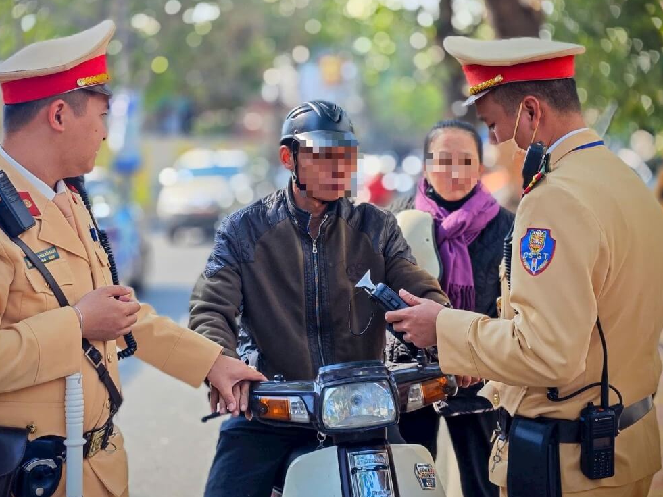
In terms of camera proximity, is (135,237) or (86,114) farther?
(135,237)

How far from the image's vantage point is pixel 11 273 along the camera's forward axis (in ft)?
8.50

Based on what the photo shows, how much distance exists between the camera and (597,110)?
595 inches

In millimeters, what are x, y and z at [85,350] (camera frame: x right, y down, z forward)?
(-778, 324, 2805)

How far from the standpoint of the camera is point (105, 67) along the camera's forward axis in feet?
9.67

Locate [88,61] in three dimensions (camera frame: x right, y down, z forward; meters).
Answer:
(-0.78, -0.61, 2.86)

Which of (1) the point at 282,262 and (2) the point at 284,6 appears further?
(2) the point at 284,6

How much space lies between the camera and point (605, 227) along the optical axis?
2606 millimetres

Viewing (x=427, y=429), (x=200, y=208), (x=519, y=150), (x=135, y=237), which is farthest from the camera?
(x=200, y=208)

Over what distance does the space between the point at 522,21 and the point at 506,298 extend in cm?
886

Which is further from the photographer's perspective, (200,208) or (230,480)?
(200,208)

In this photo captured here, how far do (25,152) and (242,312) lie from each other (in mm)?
1033

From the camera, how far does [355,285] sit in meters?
3.21

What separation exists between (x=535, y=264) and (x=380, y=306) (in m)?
0.80

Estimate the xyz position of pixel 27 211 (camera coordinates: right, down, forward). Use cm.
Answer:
(-92, -11, 269)

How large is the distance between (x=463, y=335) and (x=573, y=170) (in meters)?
0.60

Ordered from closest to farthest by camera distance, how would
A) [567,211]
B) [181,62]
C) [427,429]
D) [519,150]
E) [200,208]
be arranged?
[567,211]
[519,150]
[427,429]
[200,208]
[181,62]

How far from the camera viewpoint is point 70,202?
3.01 metres

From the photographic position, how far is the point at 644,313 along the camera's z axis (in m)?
2.75

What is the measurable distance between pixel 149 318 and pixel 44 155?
71cm

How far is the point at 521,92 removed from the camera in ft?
9.41

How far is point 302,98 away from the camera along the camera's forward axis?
46193 millimetres

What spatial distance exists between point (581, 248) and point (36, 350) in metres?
1.58
